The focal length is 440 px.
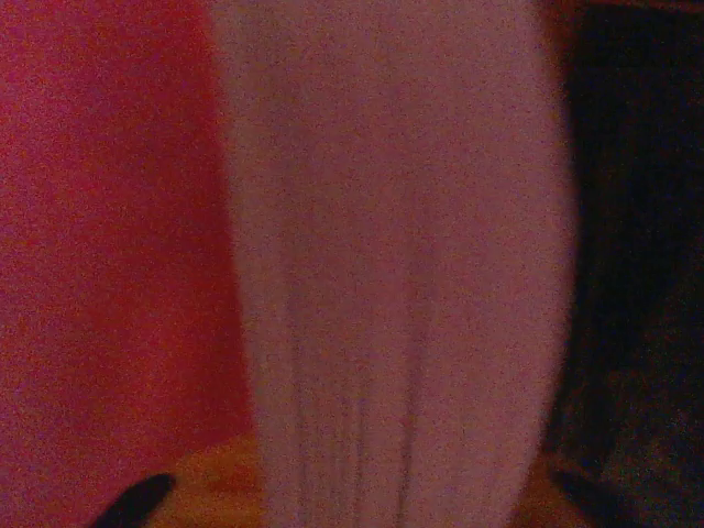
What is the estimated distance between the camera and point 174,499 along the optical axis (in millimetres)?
58

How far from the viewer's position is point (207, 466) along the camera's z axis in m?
0.066

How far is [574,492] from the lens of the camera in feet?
0.190

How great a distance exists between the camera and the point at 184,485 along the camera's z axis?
0.061 meters

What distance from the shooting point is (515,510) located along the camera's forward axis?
5.6 centimetres

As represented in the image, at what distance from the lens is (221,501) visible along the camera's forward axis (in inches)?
2.34

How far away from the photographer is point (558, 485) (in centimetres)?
5.9
